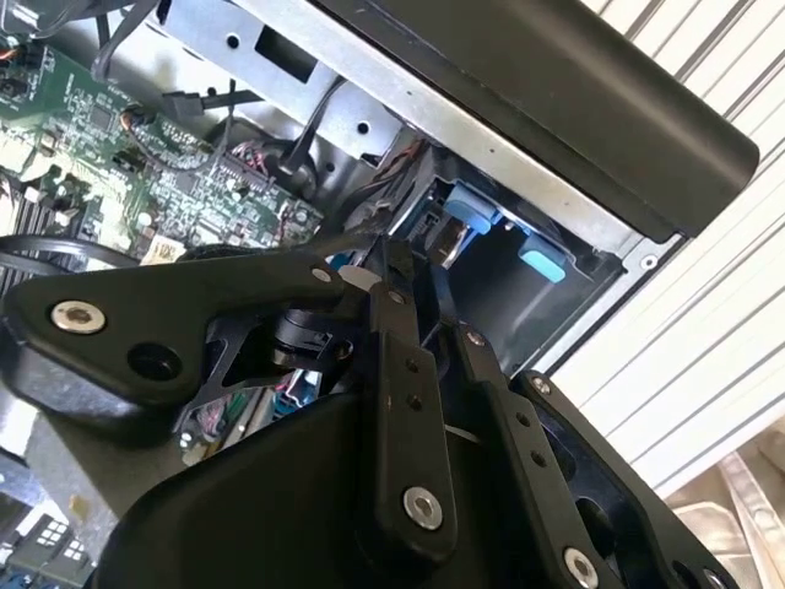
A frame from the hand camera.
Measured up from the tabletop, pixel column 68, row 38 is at 0.00m.
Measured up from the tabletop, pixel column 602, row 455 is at 0.23m.
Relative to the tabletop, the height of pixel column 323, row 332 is 0.21m.
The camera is 0.31m above the tabletop.
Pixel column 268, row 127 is 0.00m above the tabletop.
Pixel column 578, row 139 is 0.16m above the tabletop.
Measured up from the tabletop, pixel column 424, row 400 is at 0.24m.
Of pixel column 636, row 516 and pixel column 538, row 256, pixel column 636, row 516 is higher.
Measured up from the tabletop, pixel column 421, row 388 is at 0.24m.
